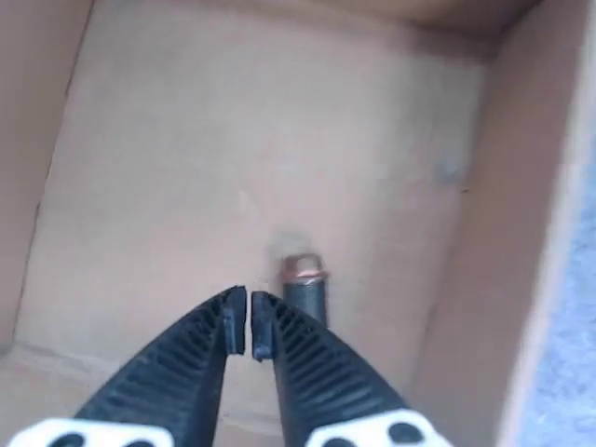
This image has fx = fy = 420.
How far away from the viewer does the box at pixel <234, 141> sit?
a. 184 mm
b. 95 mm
a.
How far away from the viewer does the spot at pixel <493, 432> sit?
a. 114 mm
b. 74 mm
a.
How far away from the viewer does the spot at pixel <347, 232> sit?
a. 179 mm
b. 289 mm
a.
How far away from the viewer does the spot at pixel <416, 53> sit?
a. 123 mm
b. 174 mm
b.
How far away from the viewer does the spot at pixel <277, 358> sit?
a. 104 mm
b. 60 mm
a.
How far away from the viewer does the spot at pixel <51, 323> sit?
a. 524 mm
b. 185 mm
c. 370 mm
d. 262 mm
b.
